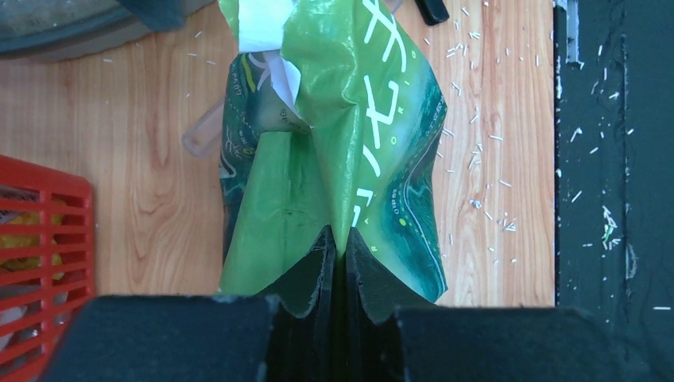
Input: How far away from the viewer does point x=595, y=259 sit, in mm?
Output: about 313 mm
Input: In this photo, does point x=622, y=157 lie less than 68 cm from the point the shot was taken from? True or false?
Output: true
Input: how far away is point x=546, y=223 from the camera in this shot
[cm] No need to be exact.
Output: about 31 cm
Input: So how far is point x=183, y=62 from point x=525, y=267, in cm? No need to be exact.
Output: about 36 cm
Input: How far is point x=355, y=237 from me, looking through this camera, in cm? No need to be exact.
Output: about 13 cm
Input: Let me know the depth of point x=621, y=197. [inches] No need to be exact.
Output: about 12 in
